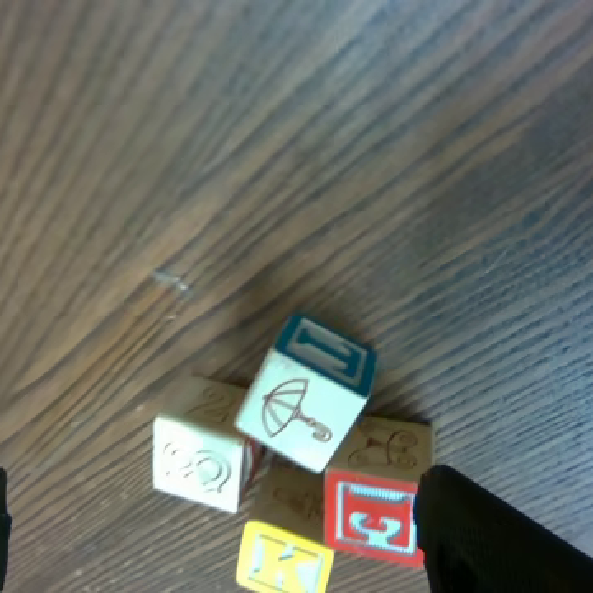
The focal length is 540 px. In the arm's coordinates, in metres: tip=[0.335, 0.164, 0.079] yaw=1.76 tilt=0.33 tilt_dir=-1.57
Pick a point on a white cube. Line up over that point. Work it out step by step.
White cube: pixel (312, 387)
Going straight down, the gripper lands at: (298, 340)
Error right in the image ≈ 0.006 m
Error up in the image ≈ -0.010 m
Image right, in the arm's axes = (cos(yaw), sin(yaw)) = (cos(1.76), sin(1.76)) = (-0.188, 0.982)
Image up, in the arm's axes = (-sin(yaw), cos(yaw)) = (-0.982, -0.188)
Move = error right * image right + error up * image up = 0.006 * (-0.188, 0.982) + (-0.010) * (-0.982, -0.188) = (0.009, 0.008) m
Target = tip + move = (0.335, 0.164) + (0.009, 0.008) = (0.344, 0.172) m
Distance to move = sqrt(0.009^2 + 0.008^2) = 0.012 m
Lined up before moving (within 0.02 m)? 0.012 < 0.02, so yes
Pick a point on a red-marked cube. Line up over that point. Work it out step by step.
Red-marked cube: pixel (384, 455)
Going straight down, the gripper lands at: (298, 340)
Error right in the image ≈ 0.027 m
Error up in the image ≈ -0.035 m
Image right, in the arm's axes = (cos(yaw), sin(yaw)) = (cos(1.76), sin(1.76)) = (-0.188, 0.982)
Image up, in the arm's axes = (-sin(yaw), cos(yaw)) = (-0.982, -0.188)
Move = error right * image right + error up * image up = 0.027 * (-0.188, 0.982) + (-0.035) * (-0.982, -0.188) = (0.029, 0.033) m
Target = tip + move = (0.335, 0.164) + (0.029, 0.033) = (0.364, 0.197) m
Distance to move = sqrt(0.029^2 + 0.033^2) = 0.044 m
Lined up before moving (within 0.02 m)? 0.044 >= 0.02, so no
